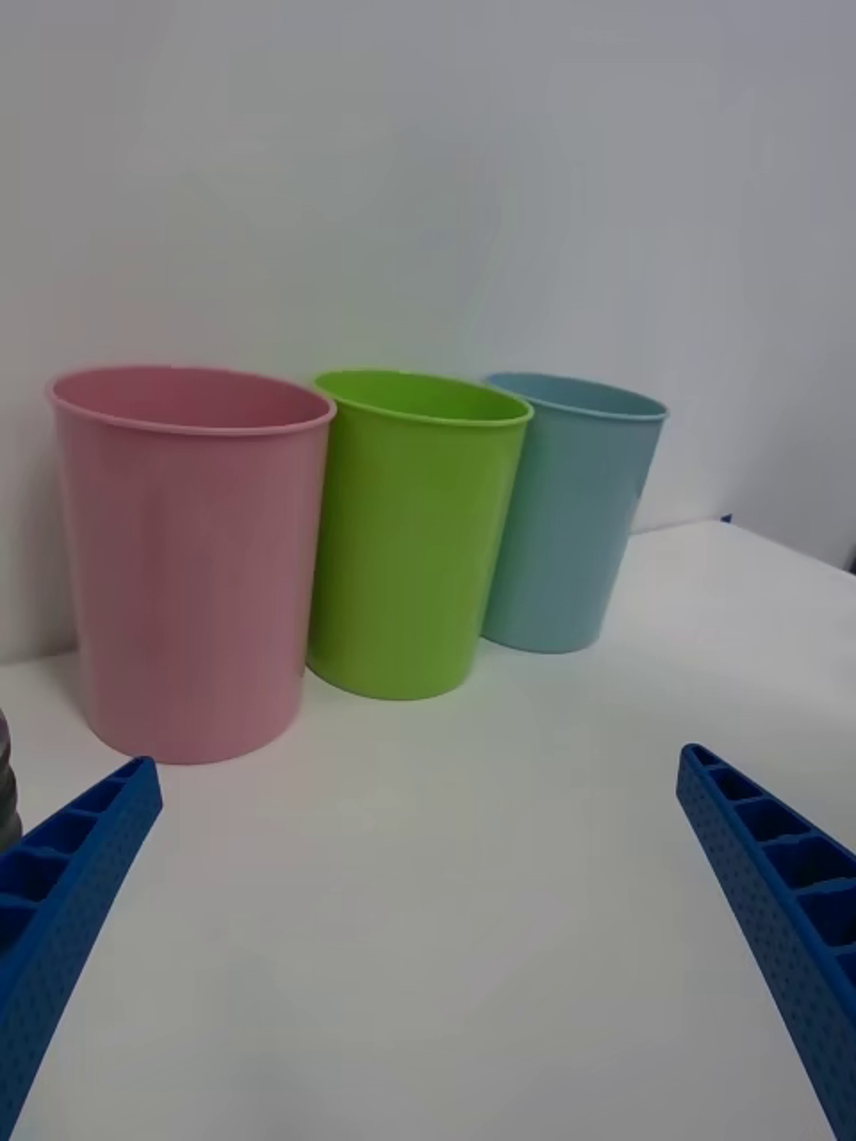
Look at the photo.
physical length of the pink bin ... 26.6 centimetres
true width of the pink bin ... 14.4 centimetres
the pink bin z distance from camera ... 38.1 centimetres
